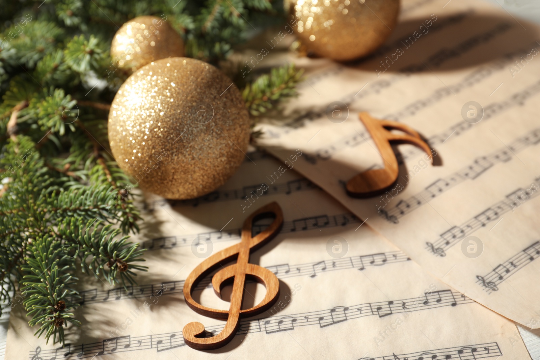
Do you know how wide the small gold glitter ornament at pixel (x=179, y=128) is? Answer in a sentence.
The width across the small gold glitter ornament at pixel (x=179, y=128) works out to 6.0 centimetres.
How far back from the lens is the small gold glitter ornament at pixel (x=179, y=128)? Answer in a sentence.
Looking through the camera, the small gold glitter ornament at pixel (x=179, y=128) is about 22.2 centimetres away.
